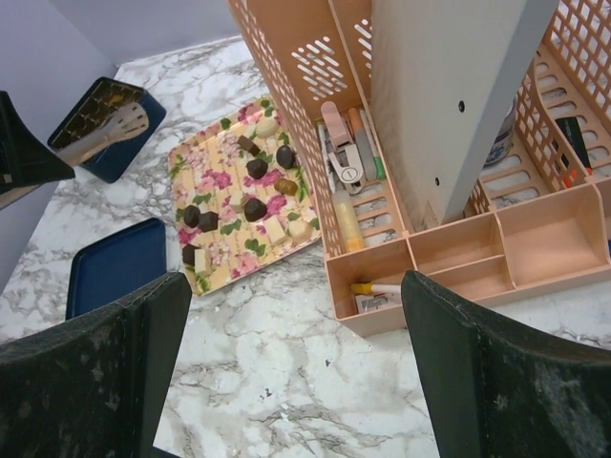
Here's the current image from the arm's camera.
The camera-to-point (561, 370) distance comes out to 54 mm.
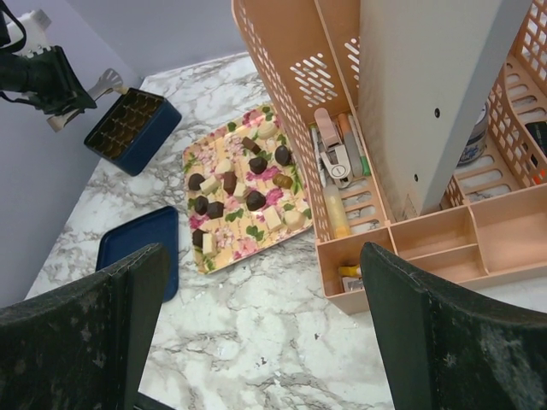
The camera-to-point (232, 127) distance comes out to 669 mm.
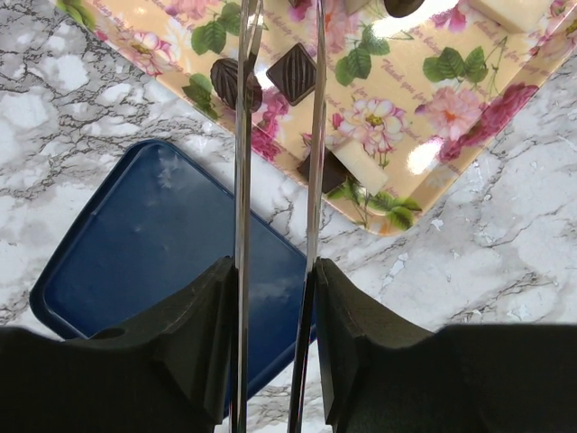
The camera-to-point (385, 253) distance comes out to 249 mm.
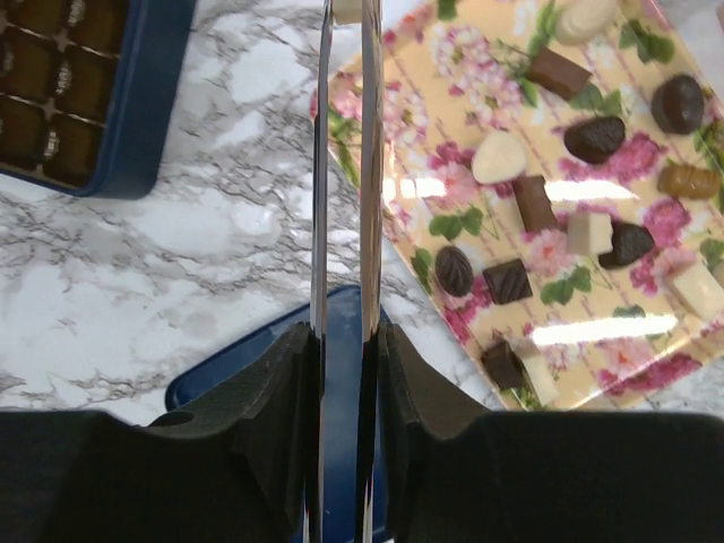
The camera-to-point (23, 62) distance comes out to 285 mm.
